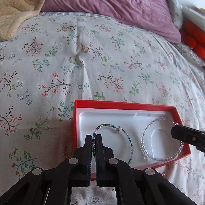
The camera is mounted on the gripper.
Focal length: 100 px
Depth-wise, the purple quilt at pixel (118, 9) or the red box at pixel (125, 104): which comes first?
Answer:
The red box, I think.
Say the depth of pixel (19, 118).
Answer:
Pixel (19, 118) sits about 5.8 inches away.
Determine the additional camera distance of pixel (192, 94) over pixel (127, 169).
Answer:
The gap is 10.8 inches.
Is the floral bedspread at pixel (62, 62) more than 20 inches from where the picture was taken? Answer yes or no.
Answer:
No.
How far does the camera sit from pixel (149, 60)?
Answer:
I'd say 13.2 inches.
